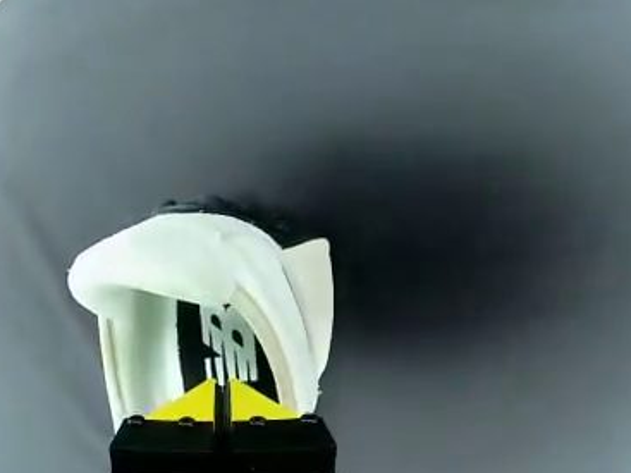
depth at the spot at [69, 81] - 22 centimetres.
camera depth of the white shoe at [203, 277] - 10 centimetres.
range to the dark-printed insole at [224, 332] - 15 centimetres.
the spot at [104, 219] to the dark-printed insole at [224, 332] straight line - 13 centimetres.
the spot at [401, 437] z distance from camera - 19 centimetres.
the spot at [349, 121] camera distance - 19 centimetres.
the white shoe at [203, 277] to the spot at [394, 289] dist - 12 centimetres.
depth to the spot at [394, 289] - 19 centimetres.
